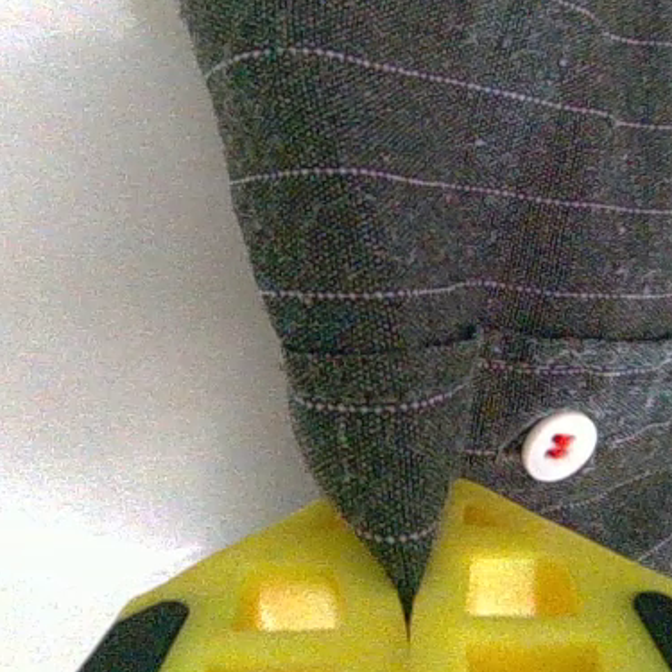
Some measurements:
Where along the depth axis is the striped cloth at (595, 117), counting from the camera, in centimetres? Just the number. 10.6
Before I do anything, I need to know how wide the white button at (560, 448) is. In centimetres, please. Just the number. 1.3
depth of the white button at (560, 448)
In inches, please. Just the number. 4.6
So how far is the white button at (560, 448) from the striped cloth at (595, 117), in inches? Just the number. 2.1
